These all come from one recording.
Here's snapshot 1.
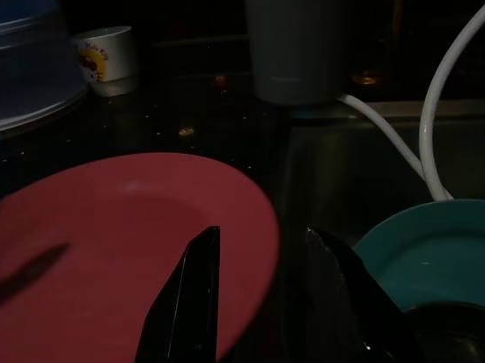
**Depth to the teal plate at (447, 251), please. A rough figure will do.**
12 inches

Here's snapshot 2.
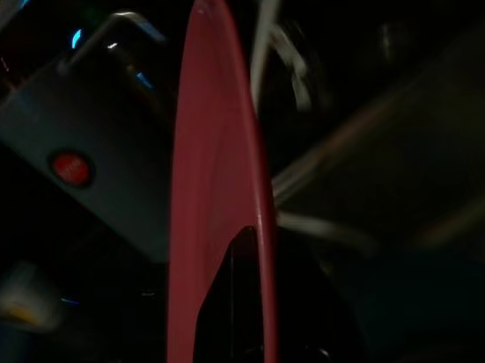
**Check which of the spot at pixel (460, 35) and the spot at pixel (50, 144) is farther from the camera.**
The spot at pixel (460, 35)

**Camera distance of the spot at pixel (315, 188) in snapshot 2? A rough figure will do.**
17 inches

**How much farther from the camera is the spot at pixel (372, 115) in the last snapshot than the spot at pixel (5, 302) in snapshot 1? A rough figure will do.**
8 inches

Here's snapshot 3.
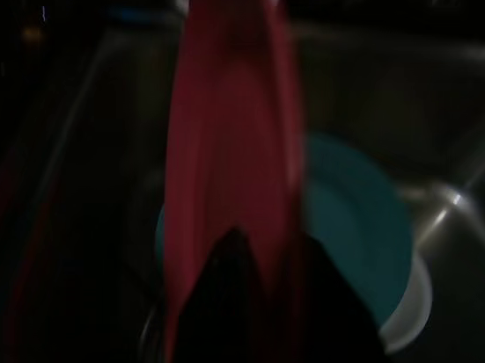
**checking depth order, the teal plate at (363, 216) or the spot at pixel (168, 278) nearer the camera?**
The spot at pixel (168, 278)

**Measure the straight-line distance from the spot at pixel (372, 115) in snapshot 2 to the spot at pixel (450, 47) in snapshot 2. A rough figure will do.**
4 inches

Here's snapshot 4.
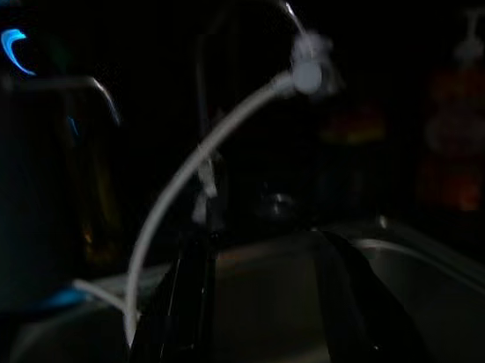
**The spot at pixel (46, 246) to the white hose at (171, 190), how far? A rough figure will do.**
6 inches

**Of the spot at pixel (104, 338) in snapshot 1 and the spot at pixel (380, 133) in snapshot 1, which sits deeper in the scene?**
The spot at pixel (380, 133) in snapshot 1

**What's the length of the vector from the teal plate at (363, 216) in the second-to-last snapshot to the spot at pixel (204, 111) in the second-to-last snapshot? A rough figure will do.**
7 inches

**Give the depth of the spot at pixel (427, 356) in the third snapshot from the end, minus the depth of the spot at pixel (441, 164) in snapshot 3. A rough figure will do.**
-7 inches

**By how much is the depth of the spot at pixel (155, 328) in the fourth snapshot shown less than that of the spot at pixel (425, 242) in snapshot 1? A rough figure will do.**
9 inches

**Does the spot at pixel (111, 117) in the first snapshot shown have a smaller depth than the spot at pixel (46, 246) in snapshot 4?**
No

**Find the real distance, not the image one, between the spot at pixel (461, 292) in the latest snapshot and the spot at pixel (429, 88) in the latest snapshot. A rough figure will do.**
12 inches

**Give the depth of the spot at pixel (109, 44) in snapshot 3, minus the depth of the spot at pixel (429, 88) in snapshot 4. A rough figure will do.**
-10 inches

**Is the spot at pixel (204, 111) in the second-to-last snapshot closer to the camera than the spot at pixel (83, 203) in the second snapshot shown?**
Yes

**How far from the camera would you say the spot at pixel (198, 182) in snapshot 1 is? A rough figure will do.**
11 inches

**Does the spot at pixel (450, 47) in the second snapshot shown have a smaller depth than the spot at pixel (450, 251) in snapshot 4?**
Yes

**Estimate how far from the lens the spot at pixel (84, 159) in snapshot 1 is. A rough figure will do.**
14 inches

